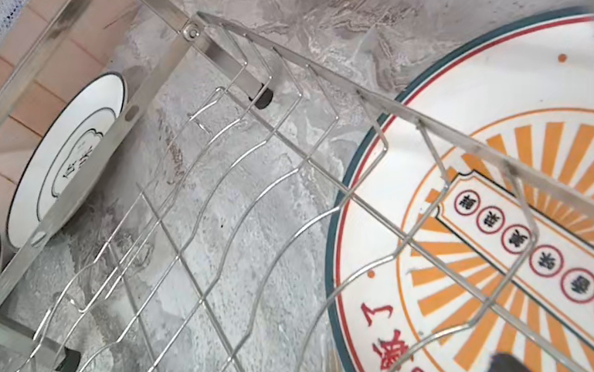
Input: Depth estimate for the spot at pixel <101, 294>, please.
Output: approximately 40 centimeters
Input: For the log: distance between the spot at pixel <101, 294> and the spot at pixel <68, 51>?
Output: approximately 41 centimeters
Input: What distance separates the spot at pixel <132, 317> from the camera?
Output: approximately 36 centimeters
